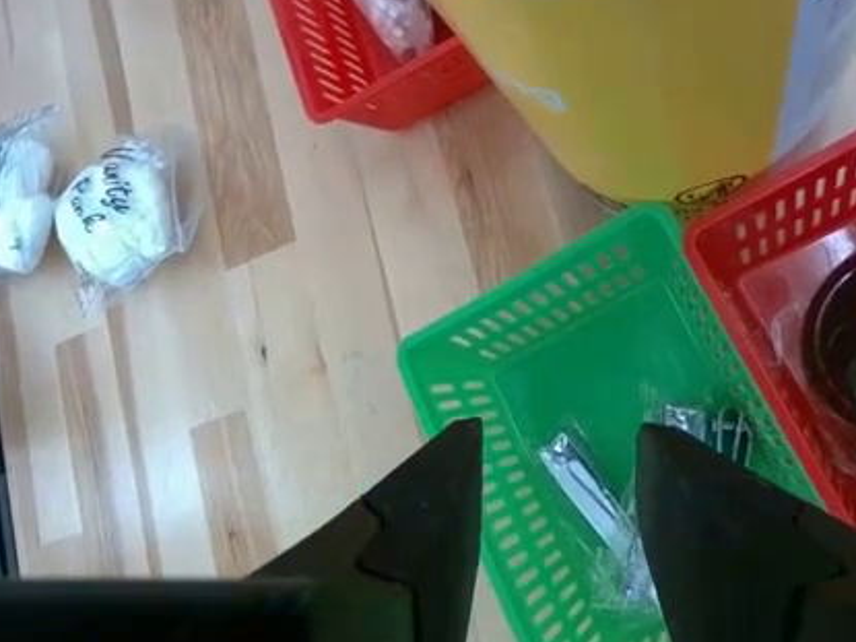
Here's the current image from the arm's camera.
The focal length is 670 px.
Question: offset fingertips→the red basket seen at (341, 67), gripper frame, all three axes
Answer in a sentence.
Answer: Head 8.2 centimeters left, 6.0 centimeters up and 23.3 centimeters forward.

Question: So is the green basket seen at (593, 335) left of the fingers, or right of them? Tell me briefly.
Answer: Right.

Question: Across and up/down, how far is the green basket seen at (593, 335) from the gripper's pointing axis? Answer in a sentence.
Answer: Aligning the claw with the green basket seen at (593, 335) in the gripper frame takes 3.0 centimeters right and 4.6 centimeters down.

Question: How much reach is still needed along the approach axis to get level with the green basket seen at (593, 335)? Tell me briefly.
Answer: About 16.8 centimeters.

